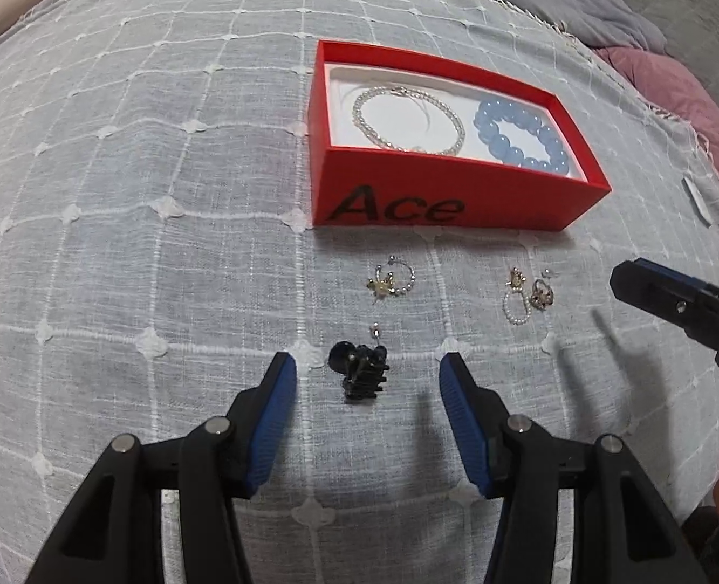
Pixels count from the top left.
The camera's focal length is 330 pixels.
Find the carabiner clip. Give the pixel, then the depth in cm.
carabiner clip not found
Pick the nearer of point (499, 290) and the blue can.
not visible
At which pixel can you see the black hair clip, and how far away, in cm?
(359, 372), 12.5 cm
